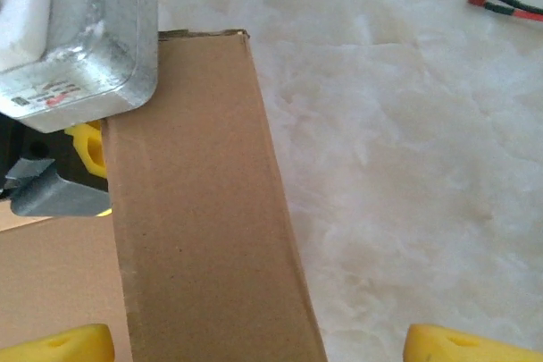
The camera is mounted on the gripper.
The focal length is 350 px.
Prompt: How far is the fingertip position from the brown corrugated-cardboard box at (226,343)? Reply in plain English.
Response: Close to 1.4 cm.

